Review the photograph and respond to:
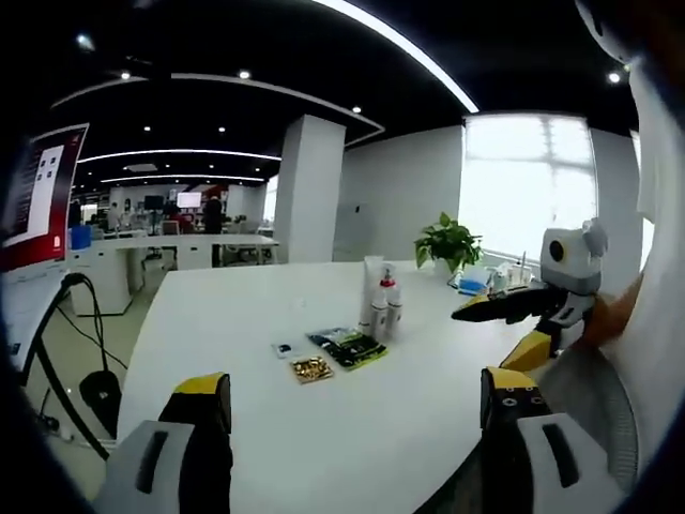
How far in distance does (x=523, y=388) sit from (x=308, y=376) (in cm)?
32.4

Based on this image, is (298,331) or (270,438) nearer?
(270,438)

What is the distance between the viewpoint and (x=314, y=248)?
303.6 cm

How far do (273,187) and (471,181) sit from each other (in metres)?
4.145

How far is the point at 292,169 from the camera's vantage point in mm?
2727

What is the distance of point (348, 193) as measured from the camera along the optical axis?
3.770 m

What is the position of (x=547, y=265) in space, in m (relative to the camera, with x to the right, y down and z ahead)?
(0.219, -0.007, 0.185)

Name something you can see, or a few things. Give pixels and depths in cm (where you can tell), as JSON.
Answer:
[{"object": "white table", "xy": [320, 427], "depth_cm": 23.0}, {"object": "cable stand", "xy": [101, 398]}, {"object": "potted plant", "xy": [446, 244], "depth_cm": 111.7}]

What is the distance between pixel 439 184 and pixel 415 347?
2.649 meters

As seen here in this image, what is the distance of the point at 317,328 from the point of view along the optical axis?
513 mm

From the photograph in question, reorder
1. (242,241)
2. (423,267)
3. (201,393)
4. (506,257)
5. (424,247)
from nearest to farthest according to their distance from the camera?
(201,393) → (424,247) → (423,267) → (506,257) → (242,241)

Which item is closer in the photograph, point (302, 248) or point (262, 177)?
point (302, 248)

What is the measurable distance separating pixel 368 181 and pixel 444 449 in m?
3.638

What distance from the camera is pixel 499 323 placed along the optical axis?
0.604m

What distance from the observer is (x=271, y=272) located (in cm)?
99.2

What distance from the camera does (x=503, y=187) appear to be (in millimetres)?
2001

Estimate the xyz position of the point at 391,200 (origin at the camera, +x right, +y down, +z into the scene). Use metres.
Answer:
(0.553, -1.022, 3.137)

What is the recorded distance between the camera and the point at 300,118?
259.6cm
